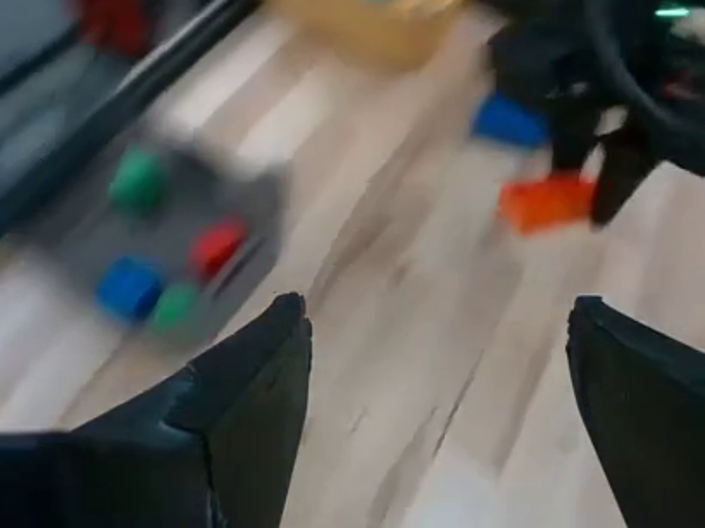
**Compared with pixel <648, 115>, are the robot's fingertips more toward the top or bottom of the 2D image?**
The robot's fingertips are closer to the bottom edge than pixel <648, 115>.

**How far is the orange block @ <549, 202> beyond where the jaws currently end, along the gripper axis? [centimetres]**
I'd say 25.8 cm.

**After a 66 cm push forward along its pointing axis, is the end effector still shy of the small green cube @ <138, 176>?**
nope

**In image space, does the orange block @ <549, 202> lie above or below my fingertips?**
The orange block @ <549, 202> appears above the fingertips in the photo.

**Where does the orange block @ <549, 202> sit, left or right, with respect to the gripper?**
Right, I think.

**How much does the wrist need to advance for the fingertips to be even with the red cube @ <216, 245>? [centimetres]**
I'd say 27.3 cm.

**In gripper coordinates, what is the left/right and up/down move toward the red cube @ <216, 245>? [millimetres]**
The alignment correction needed for the red cube @ <216, 245> in the gripper's own frame is 136 mm left and 97 mm down.

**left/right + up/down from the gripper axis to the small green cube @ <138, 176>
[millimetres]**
The in-plane displacement from the gripper axis to the small green cube @ <138, 176> amounts to 202 mm left and 56 mm down.

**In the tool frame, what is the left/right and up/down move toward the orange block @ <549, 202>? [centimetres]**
To line the gripper up with the orange block @ <549, 202> in its own frame, it should move 9.4 cm right and 5.9 cm down.

